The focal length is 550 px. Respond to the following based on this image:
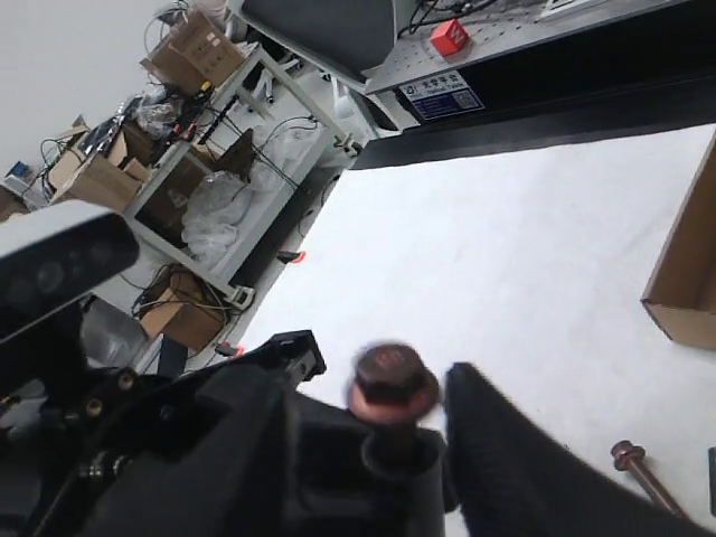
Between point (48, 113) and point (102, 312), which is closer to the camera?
point (102, 312)

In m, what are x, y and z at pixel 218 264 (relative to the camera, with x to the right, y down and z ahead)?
(-0.610, 0.084, 2.312)

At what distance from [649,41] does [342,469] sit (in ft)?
1.794

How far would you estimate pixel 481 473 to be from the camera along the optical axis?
8.0 cm

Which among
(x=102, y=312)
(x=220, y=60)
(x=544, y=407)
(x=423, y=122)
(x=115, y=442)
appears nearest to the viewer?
(x=115, y=442)

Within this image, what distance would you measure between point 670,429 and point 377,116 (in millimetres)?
1220

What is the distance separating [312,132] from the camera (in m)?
2.499

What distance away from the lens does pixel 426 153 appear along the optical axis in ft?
2.359

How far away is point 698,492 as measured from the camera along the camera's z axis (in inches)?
11.63

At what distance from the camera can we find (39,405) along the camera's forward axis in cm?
19.8

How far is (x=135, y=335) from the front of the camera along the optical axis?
2757 millimetres

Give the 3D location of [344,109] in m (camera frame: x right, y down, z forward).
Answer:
(-0.054, -0.381, 1.539)

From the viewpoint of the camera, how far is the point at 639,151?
0.475 metres

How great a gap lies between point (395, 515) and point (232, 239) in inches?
91.60

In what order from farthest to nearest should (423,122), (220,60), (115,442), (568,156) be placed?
(220,60)
(423,122)
(568,156)
(115,442)

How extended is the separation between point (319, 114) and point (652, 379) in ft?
7.322

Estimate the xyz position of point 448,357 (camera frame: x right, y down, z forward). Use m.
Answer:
(0.073, 0.098, 0.474)

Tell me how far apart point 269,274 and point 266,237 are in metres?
0.294

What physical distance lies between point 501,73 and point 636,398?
42.7 centimetres

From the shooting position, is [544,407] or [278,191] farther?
[278,191]

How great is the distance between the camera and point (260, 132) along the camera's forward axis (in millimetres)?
2828

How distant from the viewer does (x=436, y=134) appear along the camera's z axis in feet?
2.403

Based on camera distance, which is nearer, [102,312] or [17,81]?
[102,312]
